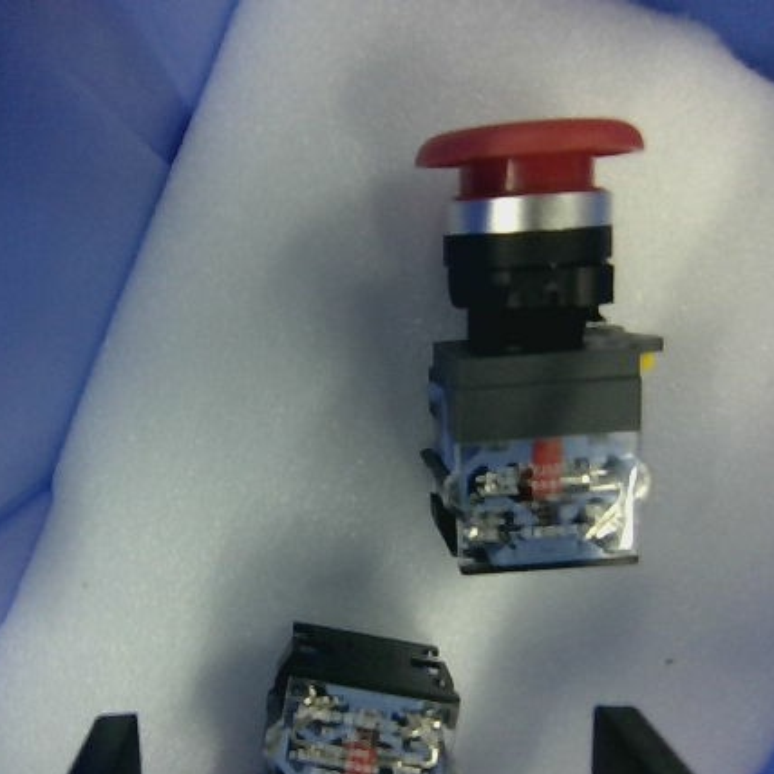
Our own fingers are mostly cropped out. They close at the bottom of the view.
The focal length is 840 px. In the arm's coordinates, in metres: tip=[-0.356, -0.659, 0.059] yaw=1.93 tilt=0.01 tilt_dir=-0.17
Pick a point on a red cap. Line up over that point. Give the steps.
Red cap: at (523, 158)
Where the gripper would land: (362, 728)
Error right in the image ≈ 0.027 m
Error up in the image ≈ 0.107 m
Image right, in the arm's axes = (cos(yaw), sin(yaw)) = (cos(1.93), sin(1.93)) = (-0.352, 0.936)
Image up, in the arm's axes = (-sin(yaw), cos(yaw)) = (-0.936, -0.352)
Move = error right · image right + error up · image up = 0.027 · (-0.352, 0.936) + 0.107 · (-0.936, -0.352) = (-0.110, -0.012) m
New position = tip + move = (-0.356, -0.659) + (-0.110, -0.012) = (-0.466, -0.671) m
Length of the move = √((-0.110)² + (-0.012)²) = 0.111 m
Lined up before moving (within 0.02 m)? 0.111 ≥ 0.02, so no
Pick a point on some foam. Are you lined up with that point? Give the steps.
Foam: at (243, 487)
Where the gripper would land: (362, 728)
Error right in the image ≈ -0.025 m
Error up in the image ≈ 0.045 m
Image right, in the arm's axes = (cos(yaw), sin(yaw)) = (cos(1.93), sin(1.93)) = (-0.352, 0.936)
Image up, in the arm's axes = (-sin(yaw), cos(yaw)) = (-0.936, -0.352)
Move = error right · image right + error up · image up = -0.025 · (-0.352, 0.936) + 0.045 · (-0.936, -0.352) = (-0.033, -0.039) m
New position = tip + move = (-0.356, -0.659) + (-0.033, -0.039) = (-0.389, -0.698) m
Length of the move = √((-0.033)² + (-0.039)²) = 0.051 m
Lined up (within 0.02 m)? 0.051 ≥ 0.02, so no
